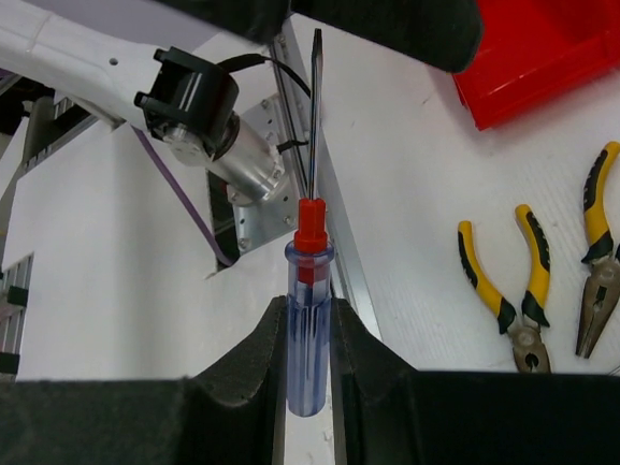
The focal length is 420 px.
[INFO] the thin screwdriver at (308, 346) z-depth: 137mm
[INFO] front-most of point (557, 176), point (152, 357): point (557, 176)
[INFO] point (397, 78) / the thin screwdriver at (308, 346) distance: 393mm
